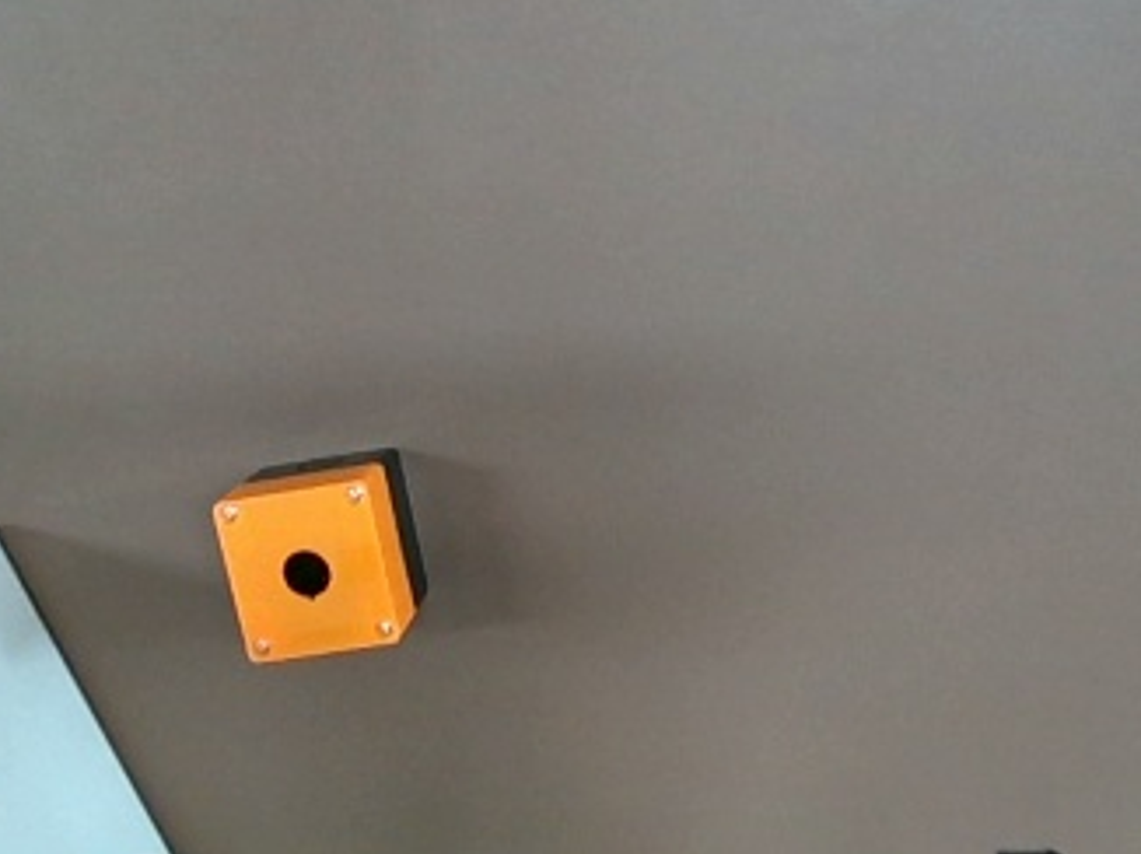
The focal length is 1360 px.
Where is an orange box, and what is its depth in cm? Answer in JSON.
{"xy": [316, 537], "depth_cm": 60.5}
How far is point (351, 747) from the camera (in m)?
0.693
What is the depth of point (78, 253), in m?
0.646
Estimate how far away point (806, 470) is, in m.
0.657
